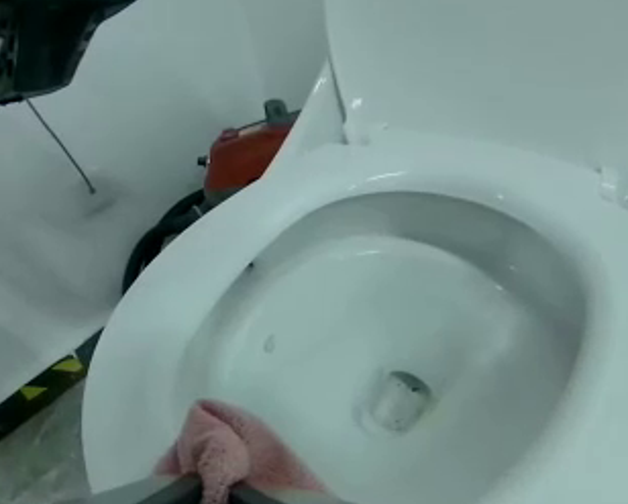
Operator: Compute the depth of the red vacuum cleaner at 253,152 in camera coordinates.
A) 14 inches B) 23 inches
Robot: B)
Operator: How far back from the lens is the pink cloth at 217,456 (inches)? Round it.
Robot: 3 inches
Operator: How far back from the lens is point 215,288?
A) 8 inches B) 5 inches
Robot: A)
Operator: I'd like the distance from the camera to point 184,339.
A) 3 inches B) 7 inches
Robot: B)
